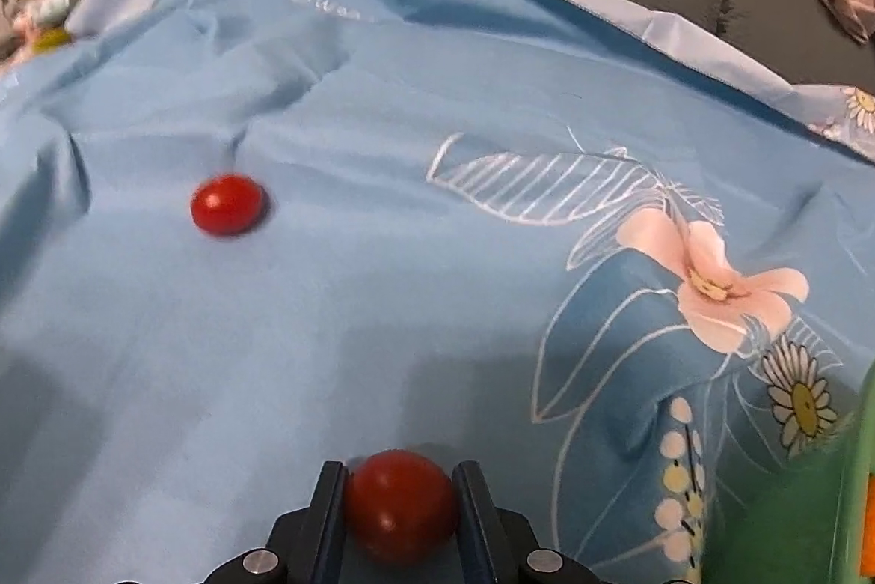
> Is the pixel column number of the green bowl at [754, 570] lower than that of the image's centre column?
no
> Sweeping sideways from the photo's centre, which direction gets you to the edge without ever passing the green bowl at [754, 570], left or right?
left
